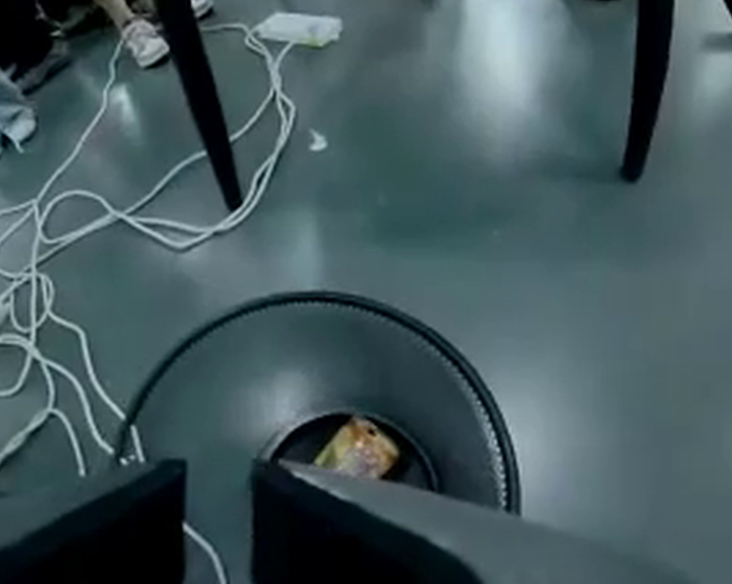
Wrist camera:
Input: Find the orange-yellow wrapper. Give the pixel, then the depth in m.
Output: (361, 448), 0.428 metres
